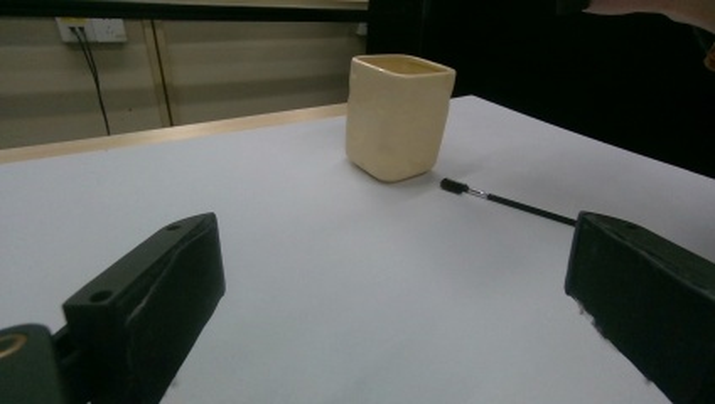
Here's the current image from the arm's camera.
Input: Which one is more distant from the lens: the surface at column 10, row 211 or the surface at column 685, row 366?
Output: surface at column 10, row 211
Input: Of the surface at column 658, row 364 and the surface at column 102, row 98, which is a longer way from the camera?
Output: surface at column 102, row 98
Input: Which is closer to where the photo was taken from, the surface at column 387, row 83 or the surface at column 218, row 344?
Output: surface at column 218, row 344
